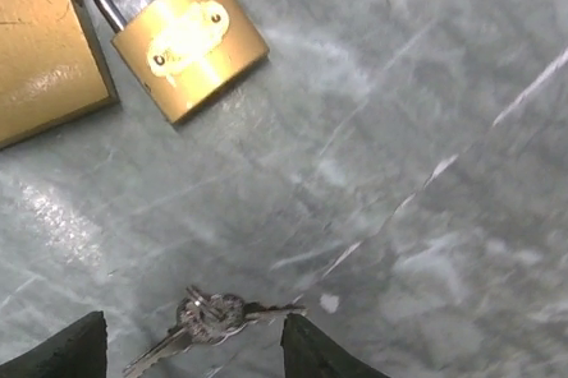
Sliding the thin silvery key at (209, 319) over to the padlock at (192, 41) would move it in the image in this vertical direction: up.
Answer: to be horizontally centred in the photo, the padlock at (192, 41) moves right.
